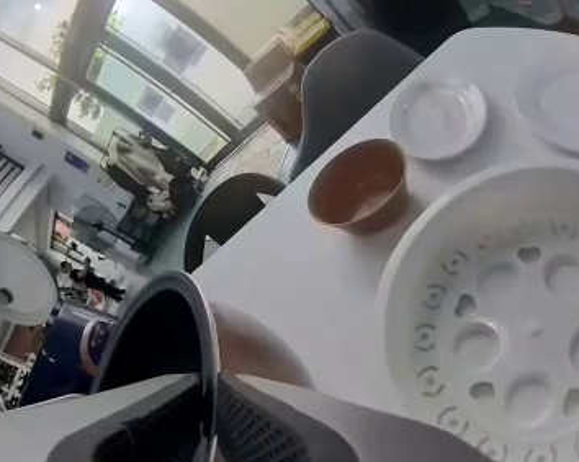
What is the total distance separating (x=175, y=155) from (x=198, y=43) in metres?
1.64

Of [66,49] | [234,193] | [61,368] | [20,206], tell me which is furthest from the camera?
[20,206]

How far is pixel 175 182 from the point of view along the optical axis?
3.70 metres

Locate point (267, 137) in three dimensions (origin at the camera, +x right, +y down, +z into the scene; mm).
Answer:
(-239, -1186, 3125)

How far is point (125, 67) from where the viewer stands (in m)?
2.73

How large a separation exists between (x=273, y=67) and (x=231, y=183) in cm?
214.6

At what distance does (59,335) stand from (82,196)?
5.91 meters

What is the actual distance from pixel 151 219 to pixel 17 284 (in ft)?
16.19

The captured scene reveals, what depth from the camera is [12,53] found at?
2.01 m

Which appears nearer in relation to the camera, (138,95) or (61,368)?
(61,368)

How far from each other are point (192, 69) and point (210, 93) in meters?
0.43

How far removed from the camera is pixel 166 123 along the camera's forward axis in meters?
3.50

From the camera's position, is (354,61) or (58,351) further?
(354,61)

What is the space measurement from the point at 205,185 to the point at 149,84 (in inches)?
71.70

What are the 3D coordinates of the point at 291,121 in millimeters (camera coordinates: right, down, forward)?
(62, -1090, 2465)

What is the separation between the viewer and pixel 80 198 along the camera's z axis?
4.32m

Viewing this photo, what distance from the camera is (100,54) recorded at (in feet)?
8.20

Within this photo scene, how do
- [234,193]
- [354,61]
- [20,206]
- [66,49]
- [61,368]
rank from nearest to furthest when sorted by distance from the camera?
[61,368]
[354,61]
[234,193]
[66,49]
[20,206]

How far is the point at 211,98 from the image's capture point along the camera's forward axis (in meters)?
3.29

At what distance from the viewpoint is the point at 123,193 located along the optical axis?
167.73 inches

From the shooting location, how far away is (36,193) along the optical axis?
3.35m

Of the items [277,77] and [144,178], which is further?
[144,178]

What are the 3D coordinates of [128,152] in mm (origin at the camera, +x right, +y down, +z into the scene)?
(-2426, -1311, 3265)
